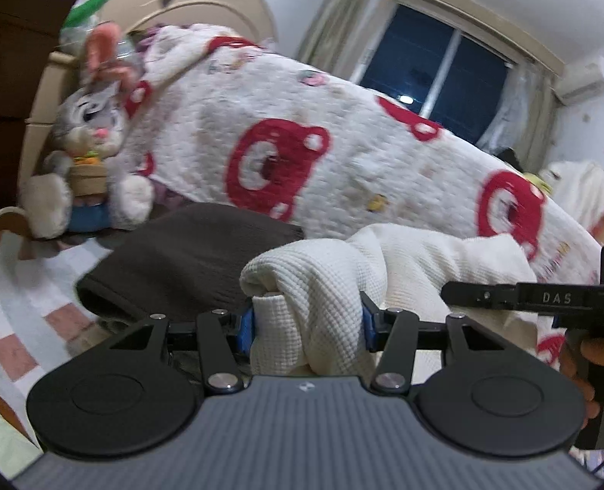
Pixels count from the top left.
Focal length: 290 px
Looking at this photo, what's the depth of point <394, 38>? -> Measured from the camera, point <394, 38> is 2.03 m away.
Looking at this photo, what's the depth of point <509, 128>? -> Measured from the camera, point <509, 128> is 1.88 m away.
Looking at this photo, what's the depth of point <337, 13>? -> Measured from the camera, point <337, 13> is 1.99 m away.
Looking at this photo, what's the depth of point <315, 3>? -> Measured from the camera, point <315, 3> is 1.82 m away.
